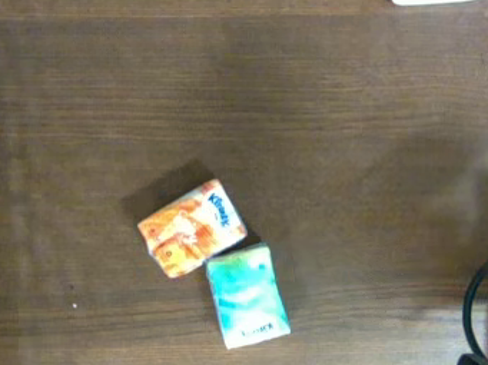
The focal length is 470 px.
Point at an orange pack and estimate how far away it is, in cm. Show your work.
Position in the image: (193, 228)
Edges: (152, 254), (232, 206)
Size in the image = √((232 - 152)² + (254 - 206)²) = 93 px
Real size ≈ 7.5 cm
Distance = focal length × real size / size in the image = 470 × 7.5 / 93 = 37.9 cm
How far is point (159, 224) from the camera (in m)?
0.371
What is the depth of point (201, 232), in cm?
37.6
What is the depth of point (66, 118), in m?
0.392
